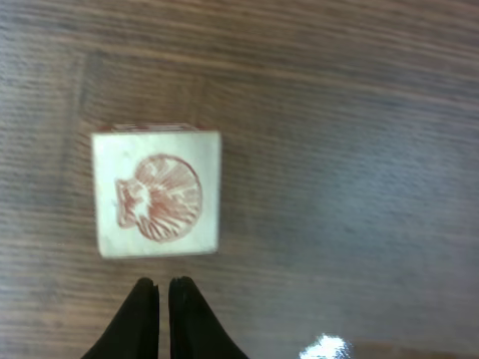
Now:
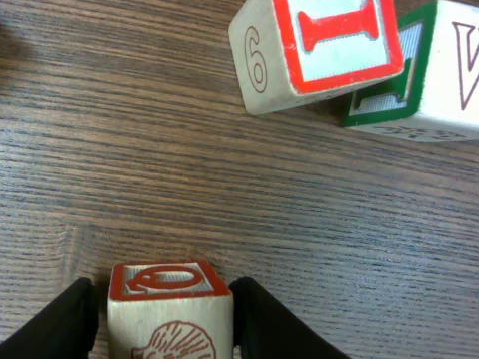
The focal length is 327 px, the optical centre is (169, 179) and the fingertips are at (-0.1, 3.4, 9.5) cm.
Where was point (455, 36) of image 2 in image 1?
out of view
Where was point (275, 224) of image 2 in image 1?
[290, 56]
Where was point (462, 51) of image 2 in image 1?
out of view
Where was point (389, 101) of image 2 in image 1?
out of view
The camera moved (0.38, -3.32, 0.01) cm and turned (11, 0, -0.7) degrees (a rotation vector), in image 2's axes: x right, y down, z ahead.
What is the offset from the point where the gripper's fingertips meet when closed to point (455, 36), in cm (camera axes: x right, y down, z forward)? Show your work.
Same point in image 1: out of view, so can't triangulate
Depth ≈ 8.0 cm
Right of the camera = (x − centre x) × depth ÷ focal length = (455 − 169) × 8.0 ÷ 327 = 7.0 cm
Down from the camera = (y − centre y) × depth ÷ focal length = (36 − 179) × 8.0 ÷ 327 = -3.5 cm
From the fingertips = (right, down, depth) − fingertips = (7.0, -3.5, 8.0) − (-0.1, 3.4, 9.5) = (7.1, -6.9, -1.5) cm
Between the fingers? no
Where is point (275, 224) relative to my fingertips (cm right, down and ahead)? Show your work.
Same point in image 1: (290, 56)
Lens distortion: small
Corrected for the turn = (290, 56) rotated by (-11, 0, 0.7) degrees = (285, 125)
Disparity in y = 125 − 224 = -99 px
Pixels from centre = 125 − 179 = -54 px
Depth = (focal length × move down − pixels from centre × move ahead) ÷ disparity = (327 × (-3.32) − (-54) × 0.01) ÷ (-99) = (-1085.64 − (-0.54)) ÷ (-99) = -1085.1 ÷ (-99) = 11.0 cm
Right of the camera = (x − centre x) × depth ÷ focal length = (275 − 169) × 11.0 ÷ 327 = 3.6 cm
Down from the camera = (y − centre y) × depth ÷ focal length = (224 − 179) × 11.0 ÷ 327 = 1.5 cm
From the fingertips = (right, down, depth) − fingertips = (3.6, 1.5, 11.0) − (-0.1, 3.4, 9.5) = (3.7, -1.9, 1.5) cm
Between the fingers? no
